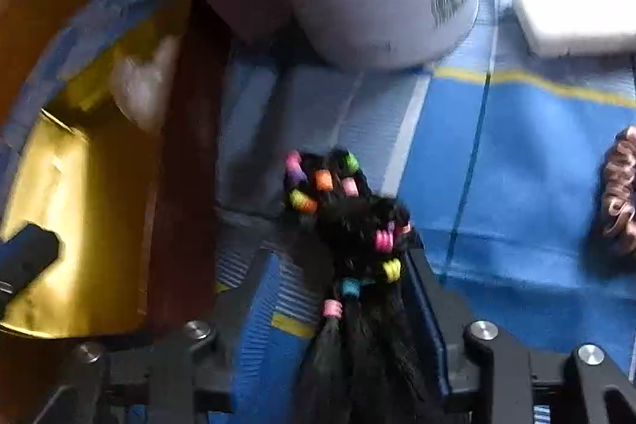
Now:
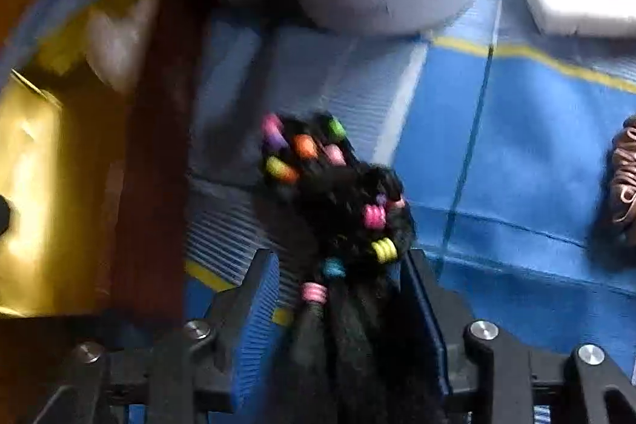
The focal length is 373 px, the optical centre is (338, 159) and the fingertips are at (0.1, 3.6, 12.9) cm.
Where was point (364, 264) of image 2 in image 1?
[376, 285]
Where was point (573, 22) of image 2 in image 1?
[564, 44]
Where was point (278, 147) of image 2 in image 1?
[298, 180]
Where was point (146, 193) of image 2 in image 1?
[176, 225]
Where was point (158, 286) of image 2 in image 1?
[191, 309]
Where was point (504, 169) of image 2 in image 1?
[502, 190]
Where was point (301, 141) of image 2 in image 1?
[320, 175]
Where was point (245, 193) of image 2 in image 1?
[270, 223]
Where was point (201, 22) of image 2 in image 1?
[221, 61]
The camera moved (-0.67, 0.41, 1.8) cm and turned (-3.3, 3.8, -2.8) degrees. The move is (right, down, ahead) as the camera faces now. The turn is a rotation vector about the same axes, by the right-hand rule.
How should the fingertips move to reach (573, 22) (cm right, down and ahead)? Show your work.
Match in image 1: (564, 44)
Lens distortion: too large to triangulate
Depth ≈ 15.7 cm
Right of the camera ≈ 12.3 cm
Down from the camera ≈ -7.1 cm
Offset = (right, down, depth) − fingertips = (12.3, -7.1, 15.7) − (0.1, 3.6, 12.9) = (12.2, -10.7, 2.8) cm
Would the fingertips close on that exact spot? no
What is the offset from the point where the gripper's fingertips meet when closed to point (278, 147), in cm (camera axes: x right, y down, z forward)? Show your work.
Match in image 1: (298, 180)
Lens distortion: small
Without the rotation = (298, 180) rotated by (3.3, -3.8, 2.8) degrees = (272, 156)
Parallax in y = 156 − 147 = 9 px, too small to triangulate
Depth ≈ 14.8 cm
Right of the camera = (x − centre x) × depth / focal length = (278 − 338) × 14.8 / 373 = -2.4 cm
Down from the camera = (y − centre y) × depth / focal length = (147 − 159) × 14.8 / 373 = -0.5 cm
Offset = (right, down, depth) − fingertips = (-2.4, -0.5, 14.8) − (0.1, 3.6, 12.9) = (-2.5, -4.1, 1.9) cm
Would the fingertips close on that exact spot? no
